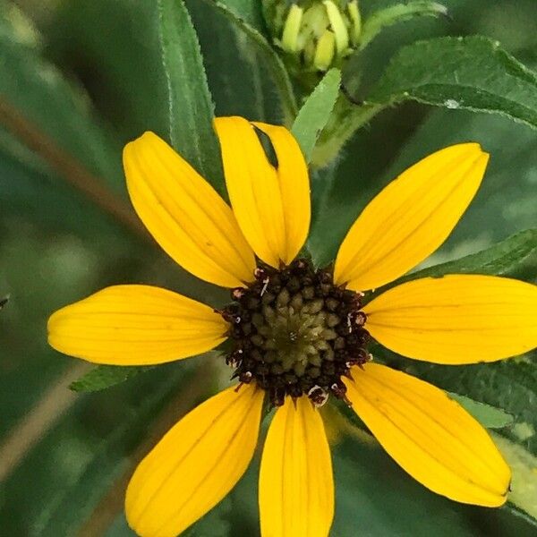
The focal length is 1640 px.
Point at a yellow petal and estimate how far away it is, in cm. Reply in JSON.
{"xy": [136, 327], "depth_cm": 13.8}
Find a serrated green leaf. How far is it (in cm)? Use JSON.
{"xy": [486, 259], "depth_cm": 13.8}
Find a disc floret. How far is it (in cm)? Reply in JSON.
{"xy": [295, 332], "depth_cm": 14.3}
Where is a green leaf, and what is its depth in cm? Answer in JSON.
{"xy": [316, 112], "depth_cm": 13.8}
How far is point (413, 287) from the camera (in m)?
0.139
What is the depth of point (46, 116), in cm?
18.2
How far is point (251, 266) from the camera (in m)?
0.144
